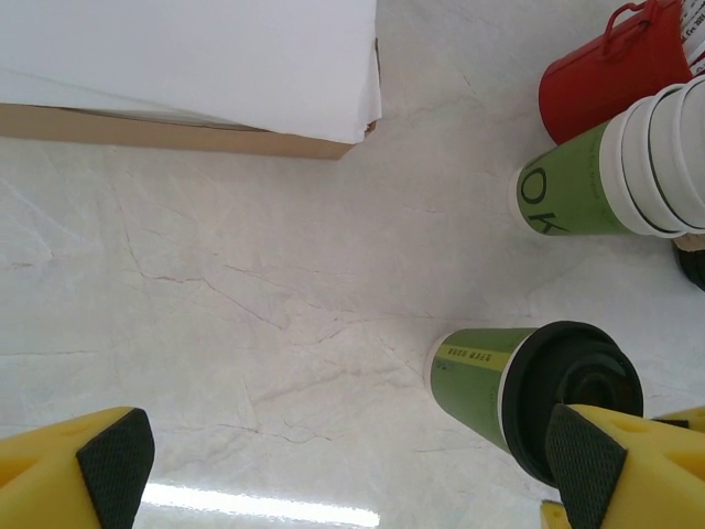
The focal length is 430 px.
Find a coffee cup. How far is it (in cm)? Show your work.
Position in the image: (476, 380)
Edges: (475, 431), (600, 330)
Apparent span = √((600 − 475)² + (431 − 330)²) = 161 px
Actual span ≈ 9.1 cm
Depth = focal length × actual span ÷ apparent span = 430 × 9.1 ÷ 161 = 24.3 cm
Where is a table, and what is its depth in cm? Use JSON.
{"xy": [220, 310], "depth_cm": 27.3}
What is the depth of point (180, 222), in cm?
26.7
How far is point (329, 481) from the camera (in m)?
0.294
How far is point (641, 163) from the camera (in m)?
0.241
